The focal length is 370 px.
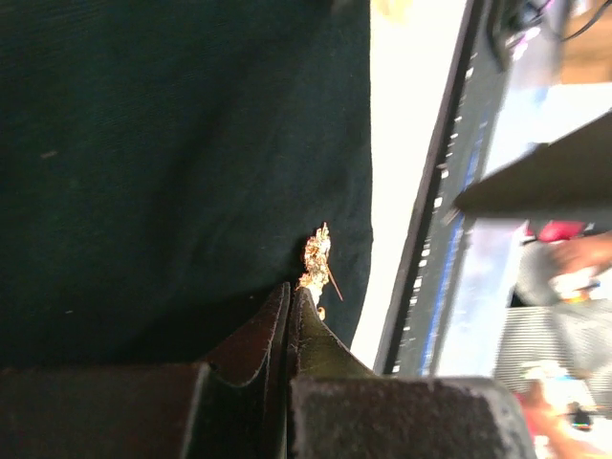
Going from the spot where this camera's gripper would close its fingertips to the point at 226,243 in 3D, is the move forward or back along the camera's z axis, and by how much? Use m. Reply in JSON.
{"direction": "back", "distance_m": 0.030}

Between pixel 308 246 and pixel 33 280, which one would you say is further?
pixel 308 246

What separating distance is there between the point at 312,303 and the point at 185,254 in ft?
0.14

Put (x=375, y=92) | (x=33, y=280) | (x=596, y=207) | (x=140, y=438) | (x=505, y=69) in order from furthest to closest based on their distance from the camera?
(x=505, y=69), (x=375, y=92), (x=596, y=207), (x=33, y=280), (x=140, y=438)

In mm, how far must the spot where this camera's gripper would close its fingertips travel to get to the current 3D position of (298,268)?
12

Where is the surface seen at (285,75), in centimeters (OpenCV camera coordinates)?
(-0.9, -5.3, 12.4)

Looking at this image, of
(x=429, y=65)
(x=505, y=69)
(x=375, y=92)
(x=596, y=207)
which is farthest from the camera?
(x=505, y=69)

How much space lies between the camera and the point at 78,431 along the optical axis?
30mm

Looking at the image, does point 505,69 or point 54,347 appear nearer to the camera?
point 54,347

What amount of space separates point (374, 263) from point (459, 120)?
0.17m

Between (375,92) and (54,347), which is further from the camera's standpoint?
(375,92)

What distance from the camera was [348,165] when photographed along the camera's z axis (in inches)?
6.85

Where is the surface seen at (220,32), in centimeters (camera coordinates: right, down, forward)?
(-2.4, -5.3, 9.7)

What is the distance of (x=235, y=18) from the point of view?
101 millimetres

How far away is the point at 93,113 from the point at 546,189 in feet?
0.45

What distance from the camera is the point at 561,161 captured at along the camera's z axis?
135 mm

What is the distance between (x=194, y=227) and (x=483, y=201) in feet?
0.35

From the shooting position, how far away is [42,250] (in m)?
0.07

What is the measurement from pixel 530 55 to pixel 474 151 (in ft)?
0.87

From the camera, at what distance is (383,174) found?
21.5cm

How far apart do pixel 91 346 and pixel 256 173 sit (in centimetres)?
6.8

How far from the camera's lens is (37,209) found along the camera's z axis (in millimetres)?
69

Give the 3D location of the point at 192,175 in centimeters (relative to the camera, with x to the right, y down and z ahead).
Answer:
(-3.3, -1.6, 10.2)

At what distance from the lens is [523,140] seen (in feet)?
1.95

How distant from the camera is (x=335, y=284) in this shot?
0.18m

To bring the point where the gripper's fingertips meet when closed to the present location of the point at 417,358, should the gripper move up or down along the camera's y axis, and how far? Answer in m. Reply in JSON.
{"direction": "down", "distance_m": 0.084}

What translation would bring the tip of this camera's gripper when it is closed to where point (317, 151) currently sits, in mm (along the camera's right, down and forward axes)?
(11, -57, 4)
